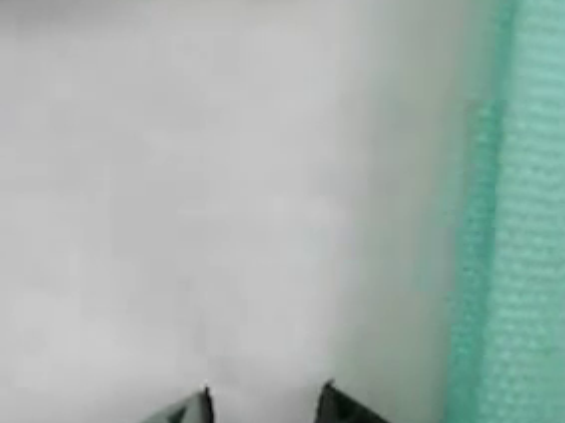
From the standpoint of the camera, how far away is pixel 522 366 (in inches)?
4.88

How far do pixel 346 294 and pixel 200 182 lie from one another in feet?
0.104

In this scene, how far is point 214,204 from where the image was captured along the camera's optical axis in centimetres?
15.2

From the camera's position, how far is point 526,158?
0.121 metres

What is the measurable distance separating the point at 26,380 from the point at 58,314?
1.4 cm

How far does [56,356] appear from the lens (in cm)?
15.9

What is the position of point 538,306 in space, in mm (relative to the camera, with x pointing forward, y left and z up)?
(123, -34, -13)

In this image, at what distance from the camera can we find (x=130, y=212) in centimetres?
15.3

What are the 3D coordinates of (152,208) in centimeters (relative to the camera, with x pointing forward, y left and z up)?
(15.2, 2.2, 0.1)

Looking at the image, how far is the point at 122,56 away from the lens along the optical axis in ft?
0.480

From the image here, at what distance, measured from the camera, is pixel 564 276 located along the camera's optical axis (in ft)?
0.404

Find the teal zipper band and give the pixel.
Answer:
[542, 180]

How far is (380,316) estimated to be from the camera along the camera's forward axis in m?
0.157

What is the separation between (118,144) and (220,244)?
0.024 metres
